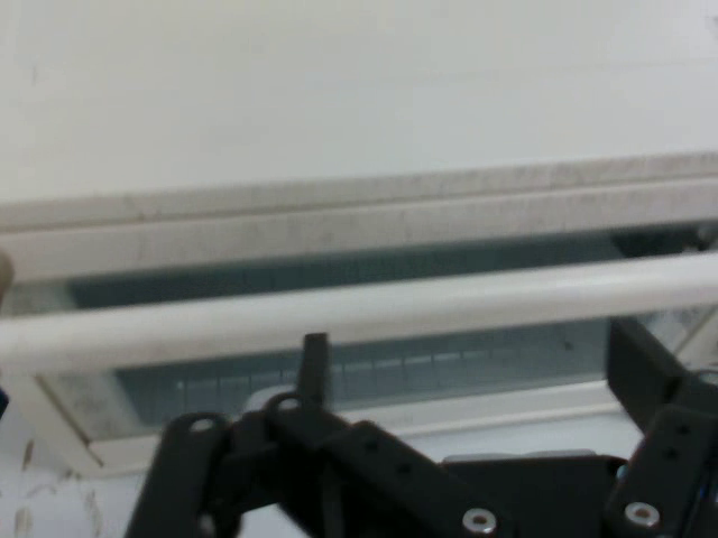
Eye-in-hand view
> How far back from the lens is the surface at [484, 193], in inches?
~11.6 in.
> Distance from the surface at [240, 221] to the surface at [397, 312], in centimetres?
~7.7 cm.
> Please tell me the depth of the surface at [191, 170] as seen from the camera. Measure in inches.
~10.9 in.
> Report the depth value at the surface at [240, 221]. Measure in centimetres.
~28.5 cm.
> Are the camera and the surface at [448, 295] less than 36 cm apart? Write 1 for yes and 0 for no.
1
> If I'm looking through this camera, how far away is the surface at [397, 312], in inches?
~10.5 in.
